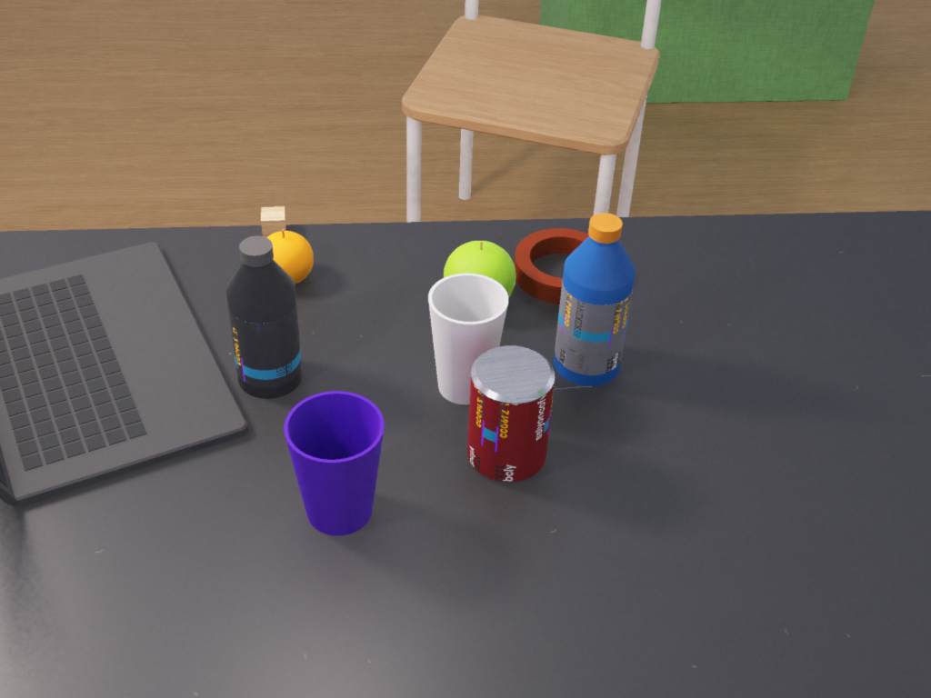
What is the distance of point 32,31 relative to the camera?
3.342 metres

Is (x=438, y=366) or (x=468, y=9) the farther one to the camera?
(x=468, y=9)

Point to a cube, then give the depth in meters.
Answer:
(273, 220), 1.323 meters

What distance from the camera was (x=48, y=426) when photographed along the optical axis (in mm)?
1091

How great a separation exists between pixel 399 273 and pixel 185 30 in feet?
7.726

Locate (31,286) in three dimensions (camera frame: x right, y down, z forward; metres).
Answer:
(-0.463, -0.066, 1.245)

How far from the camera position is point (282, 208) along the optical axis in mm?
1341

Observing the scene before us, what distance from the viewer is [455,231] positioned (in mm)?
1363

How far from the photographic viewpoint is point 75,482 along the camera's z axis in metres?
1.045

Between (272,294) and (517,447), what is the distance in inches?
10.45

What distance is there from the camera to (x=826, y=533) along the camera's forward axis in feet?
3.417

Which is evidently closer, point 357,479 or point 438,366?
point 357,479

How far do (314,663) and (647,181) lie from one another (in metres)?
2.125

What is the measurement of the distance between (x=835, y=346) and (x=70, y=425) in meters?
0.777

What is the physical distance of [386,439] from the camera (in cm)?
111.0

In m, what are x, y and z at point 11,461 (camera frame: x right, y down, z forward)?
(-0.412, 0.102, 1.059)

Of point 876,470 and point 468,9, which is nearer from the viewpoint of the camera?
point 876,470

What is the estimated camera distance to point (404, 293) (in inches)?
50.21

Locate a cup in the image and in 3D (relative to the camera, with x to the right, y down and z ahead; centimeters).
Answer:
(464, 336), at (-0.1, -1.1, 107.7)
